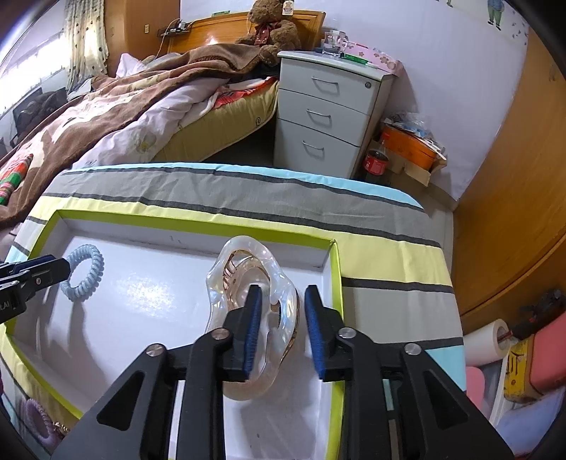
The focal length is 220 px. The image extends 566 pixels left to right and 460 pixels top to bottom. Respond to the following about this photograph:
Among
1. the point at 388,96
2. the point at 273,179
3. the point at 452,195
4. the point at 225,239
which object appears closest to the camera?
the point at 225,239

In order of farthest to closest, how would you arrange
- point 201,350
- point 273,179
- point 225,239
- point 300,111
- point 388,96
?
point 388,96, point 300,111, point 273,179, point 225,239, point 201,350

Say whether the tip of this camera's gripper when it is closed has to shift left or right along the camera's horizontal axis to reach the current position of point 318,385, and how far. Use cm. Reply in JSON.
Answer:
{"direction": "right", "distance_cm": 2.2}

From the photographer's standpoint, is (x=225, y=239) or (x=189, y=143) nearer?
(x=225, y=239)

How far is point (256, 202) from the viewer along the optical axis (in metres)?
0.199

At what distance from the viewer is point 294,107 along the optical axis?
760 millimetres

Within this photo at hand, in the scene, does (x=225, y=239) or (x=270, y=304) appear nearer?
(x=270, y=304)

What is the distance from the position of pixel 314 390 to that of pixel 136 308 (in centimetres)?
13.3

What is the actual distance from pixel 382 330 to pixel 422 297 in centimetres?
5.3

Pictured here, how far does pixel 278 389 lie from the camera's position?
109 millimetres

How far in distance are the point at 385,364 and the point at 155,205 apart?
0.721ft

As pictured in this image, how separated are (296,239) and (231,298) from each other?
0.057 m

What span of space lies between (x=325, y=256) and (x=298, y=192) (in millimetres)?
84

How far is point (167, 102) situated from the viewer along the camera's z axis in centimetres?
47.4

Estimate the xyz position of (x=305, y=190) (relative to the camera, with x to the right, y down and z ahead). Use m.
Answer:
(0.023, -0.047, 0.213)

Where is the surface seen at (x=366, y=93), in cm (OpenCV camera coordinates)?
(28.6, -48.6, 57.7)

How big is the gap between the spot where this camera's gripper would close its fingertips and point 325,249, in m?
0.044

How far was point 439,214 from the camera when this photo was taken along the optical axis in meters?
0.990

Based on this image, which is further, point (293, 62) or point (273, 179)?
point (293, 62)

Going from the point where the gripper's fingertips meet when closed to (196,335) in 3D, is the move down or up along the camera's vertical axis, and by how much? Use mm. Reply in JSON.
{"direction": "down", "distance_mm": 27}

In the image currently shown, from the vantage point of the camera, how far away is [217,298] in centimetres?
10.5

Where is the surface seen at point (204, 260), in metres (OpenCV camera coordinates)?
(-0.058, 0.017, 0.156)

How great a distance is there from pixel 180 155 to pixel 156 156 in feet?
0.336

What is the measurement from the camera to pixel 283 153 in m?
0.955

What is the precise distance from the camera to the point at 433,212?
0.990 metres

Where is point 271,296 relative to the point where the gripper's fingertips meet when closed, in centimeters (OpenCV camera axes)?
(-0.6, -0.6, -1.8)

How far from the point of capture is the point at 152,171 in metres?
0.217
